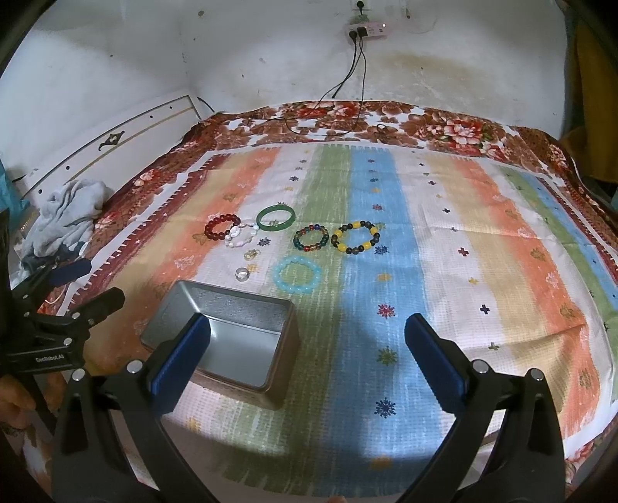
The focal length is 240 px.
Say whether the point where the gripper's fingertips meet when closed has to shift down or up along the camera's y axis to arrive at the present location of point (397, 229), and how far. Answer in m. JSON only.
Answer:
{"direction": "up", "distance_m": 0.072}

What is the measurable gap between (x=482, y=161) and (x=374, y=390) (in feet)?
2.663

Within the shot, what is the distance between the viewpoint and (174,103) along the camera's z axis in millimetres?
931

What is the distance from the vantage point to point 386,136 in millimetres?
770

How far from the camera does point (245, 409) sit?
0.197m

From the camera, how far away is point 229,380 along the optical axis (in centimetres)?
16.3

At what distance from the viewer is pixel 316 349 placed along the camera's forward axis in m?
0.248

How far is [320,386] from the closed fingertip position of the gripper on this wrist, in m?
0.132

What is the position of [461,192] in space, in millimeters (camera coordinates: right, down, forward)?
(359, -137, 465)

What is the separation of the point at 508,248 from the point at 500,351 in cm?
22.6

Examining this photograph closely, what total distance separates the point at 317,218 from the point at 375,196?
0.138 metres

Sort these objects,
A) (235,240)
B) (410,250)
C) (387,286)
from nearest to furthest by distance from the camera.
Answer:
(387,286) → (410,250) → (235,240)

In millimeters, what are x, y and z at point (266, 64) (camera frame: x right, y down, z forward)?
(-214, -930, 906)

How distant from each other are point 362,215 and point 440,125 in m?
0.707

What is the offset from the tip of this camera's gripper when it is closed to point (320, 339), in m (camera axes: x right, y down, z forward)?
(0.012, 0.065, 0.128)

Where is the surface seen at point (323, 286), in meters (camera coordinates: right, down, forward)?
(0.020, 0.048, 0.316)

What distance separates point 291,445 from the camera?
16.7cm

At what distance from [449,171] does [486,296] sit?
1.392ft

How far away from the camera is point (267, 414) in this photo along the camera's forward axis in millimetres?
193

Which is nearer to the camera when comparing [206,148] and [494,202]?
[494,202]

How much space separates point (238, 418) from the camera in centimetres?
18.9

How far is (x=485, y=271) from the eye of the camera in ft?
0.975

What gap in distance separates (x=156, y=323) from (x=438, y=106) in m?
1.250

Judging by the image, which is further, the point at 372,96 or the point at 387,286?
the point at 372,96

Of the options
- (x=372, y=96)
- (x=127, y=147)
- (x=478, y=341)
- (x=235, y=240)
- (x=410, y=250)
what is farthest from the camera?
(x=372, y=96)

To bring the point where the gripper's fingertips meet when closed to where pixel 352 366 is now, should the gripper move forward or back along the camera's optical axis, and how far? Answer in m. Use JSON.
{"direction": "forward", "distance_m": 0.097}

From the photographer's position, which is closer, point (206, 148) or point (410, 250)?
point (410, 250)
